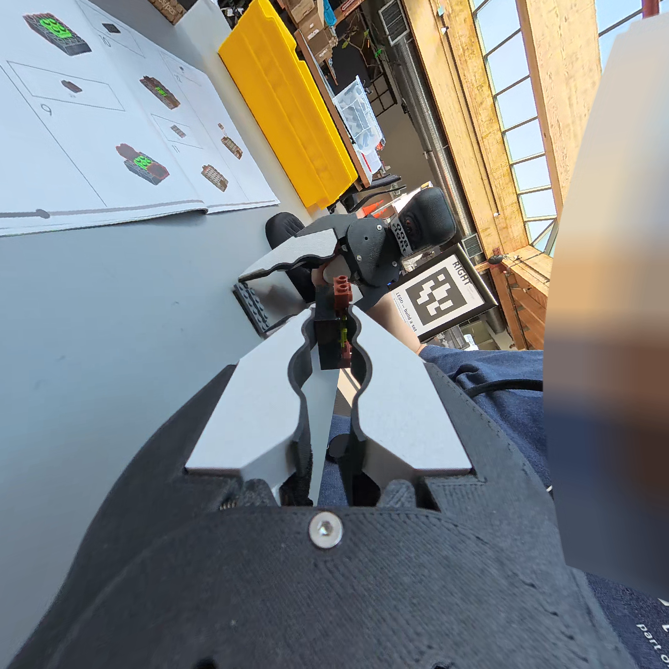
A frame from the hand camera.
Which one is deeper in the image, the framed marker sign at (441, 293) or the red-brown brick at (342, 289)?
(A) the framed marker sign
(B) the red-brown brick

A

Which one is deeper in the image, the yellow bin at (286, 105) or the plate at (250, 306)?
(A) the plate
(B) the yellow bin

B

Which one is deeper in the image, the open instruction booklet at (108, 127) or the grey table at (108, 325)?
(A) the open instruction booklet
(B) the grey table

A

